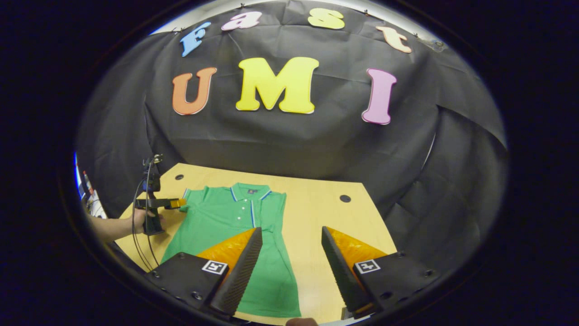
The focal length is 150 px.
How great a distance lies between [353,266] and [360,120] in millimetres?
636

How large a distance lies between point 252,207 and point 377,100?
0.728 metres

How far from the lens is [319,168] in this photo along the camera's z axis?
0.711m

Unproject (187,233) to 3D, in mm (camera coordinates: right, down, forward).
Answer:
(-336, 247, 332)

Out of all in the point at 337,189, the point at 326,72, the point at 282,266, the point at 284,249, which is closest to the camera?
the point at 282,266

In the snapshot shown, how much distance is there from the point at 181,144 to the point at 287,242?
795 millimetres

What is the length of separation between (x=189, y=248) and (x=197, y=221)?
125 mm

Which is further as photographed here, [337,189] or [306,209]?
[337,189]

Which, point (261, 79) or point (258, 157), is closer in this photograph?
point (261, 79)

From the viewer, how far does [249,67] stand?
0.485 m

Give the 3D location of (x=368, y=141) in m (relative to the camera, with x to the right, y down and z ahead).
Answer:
(0.368, -0.133, 0.601)

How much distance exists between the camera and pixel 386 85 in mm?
444

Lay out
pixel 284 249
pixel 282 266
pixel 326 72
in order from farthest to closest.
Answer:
pixel 326 72, pixel 284 249, pixel 282 266

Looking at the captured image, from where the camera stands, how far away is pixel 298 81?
50.7cm

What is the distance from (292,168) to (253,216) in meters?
0.345

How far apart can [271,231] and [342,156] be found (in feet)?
1.600

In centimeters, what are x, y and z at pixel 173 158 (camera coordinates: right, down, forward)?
(-75.4, -6.1, 70.8)

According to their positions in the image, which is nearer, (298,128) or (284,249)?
(284,249)

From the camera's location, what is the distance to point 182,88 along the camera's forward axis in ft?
1.628

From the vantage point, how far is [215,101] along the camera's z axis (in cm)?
56.0

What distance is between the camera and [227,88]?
20.98 inches

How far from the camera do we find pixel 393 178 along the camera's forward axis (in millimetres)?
680

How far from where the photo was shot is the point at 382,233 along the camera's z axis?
0.407 meters
